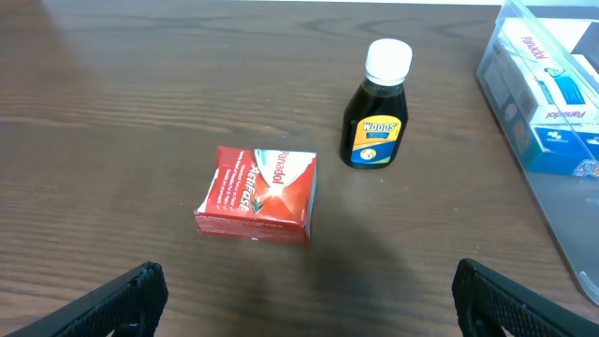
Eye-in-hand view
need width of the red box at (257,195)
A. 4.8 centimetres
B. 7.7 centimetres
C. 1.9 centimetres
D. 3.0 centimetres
B
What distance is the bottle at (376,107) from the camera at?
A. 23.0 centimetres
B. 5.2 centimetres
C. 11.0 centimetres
A
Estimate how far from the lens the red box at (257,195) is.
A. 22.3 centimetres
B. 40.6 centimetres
A
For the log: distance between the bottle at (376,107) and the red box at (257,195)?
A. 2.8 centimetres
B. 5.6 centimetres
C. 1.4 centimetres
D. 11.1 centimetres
D
